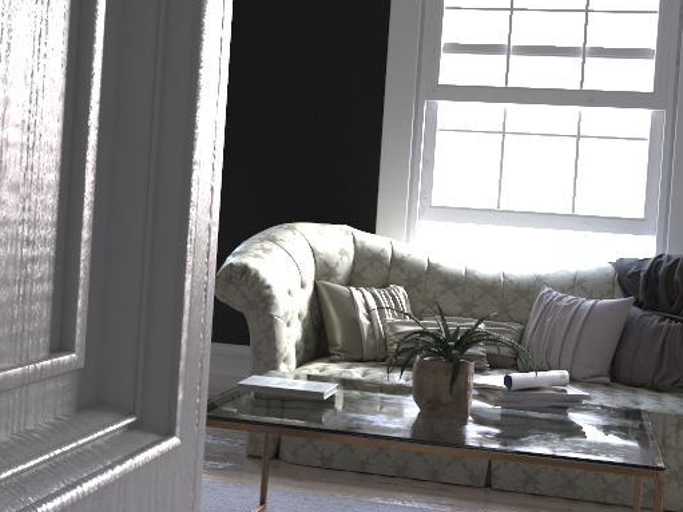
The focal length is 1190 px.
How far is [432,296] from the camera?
255 inches

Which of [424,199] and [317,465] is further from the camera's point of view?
[424,199]

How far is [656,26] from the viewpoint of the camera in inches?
268

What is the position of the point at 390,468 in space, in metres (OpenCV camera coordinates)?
(0.23, 0.99, 5.55)

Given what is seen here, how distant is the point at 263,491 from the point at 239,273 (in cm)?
130

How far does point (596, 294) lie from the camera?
633cm

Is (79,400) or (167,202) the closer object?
(79,400)

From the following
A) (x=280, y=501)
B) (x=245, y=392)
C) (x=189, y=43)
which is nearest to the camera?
(x=189, y=43)

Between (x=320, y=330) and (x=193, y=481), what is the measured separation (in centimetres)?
537

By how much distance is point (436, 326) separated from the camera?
612 cm

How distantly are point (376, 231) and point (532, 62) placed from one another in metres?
1.35

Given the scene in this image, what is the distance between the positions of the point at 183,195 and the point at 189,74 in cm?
9

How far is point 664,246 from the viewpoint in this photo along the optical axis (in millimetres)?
6837

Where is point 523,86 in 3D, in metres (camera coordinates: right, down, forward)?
(1.06, -0.99, 6.98)

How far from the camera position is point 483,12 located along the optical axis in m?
7.01

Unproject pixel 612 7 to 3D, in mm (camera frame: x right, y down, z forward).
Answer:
(1552, -1426, 6864)

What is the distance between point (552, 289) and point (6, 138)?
5.87 m

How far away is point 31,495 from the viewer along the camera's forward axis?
0.69 meters

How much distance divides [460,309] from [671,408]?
1398mm

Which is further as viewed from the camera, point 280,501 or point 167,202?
point 280,501

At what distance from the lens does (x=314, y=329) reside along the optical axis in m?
6.26

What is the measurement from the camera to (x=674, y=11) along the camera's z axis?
6775 mm

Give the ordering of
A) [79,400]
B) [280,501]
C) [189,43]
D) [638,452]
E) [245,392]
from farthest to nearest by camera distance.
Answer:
[280,501] → [245,392] → [638,452] → [189,43] → [79,400]
